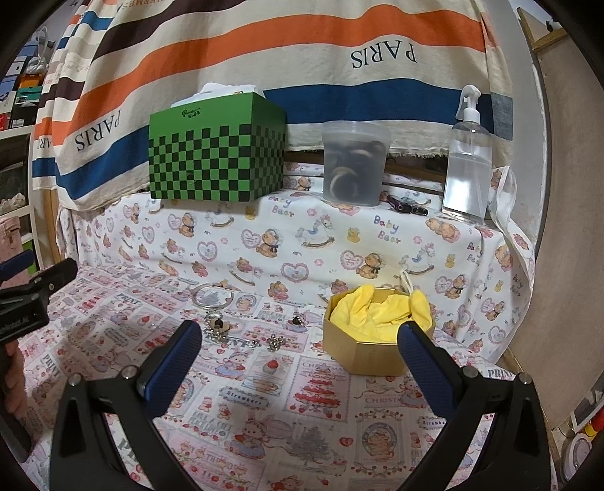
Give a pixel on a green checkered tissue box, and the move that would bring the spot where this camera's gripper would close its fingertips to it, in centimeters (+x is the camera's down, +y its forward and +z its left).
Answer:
(217, 151), offset (-16.0, 11.5, 10.0)

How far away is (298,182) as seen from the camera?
37.3 cm

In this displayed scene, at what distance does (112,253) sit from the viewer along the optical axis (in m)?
0.39

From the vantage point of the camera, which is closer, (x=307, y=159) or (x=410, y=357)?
(x=410, y=357)

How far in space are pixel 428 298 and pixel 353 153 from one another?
0.689 ft

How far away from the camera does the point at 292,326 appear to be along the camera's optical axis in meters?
0.28

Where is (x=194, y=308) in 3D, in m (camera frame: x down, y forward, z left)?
(0.074, 0.290, 0.145)

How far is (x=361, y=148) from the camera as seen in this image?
0.25 metres

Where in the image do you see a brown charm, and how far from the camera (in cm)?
(219,329), 25.6 cm

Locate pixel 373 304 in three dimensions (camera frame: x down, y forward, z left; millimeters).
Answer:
(65, 286, -96)

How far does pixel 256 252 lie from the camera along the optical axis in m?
0.31

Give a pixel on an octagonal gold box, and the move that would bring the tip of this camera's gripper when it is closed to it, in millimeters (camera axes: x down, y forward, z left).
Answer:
(372, 349), offset (48, 58, -63)

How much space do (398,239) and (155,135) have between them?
14.08 inches

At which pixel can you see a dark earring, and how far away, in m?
(298,321), 0.283 m

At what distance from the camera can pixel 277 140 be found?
312mm

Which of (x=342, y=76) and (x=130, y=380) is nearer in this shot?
(x=130, y=380)

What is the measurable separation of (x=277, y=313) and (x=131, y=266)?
33.1 cm

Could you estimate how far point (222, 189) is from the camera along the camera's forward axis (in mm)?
264

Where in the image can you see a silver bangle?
(211, 296)

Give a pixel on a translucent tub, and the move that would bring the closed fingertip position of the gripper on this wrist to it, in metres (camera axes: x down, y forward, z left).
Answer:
[355,164], offset (-0.147, 0.132, -0.066)

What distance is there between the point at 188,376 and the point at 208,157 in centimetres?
24.5

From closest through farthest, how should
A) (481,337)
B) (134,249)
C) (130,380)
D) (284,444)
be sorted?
(130,380) → (284,444) → (481,337) → (134,249)

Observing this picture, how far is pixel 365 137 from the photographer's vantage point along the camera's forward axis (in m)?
0.24
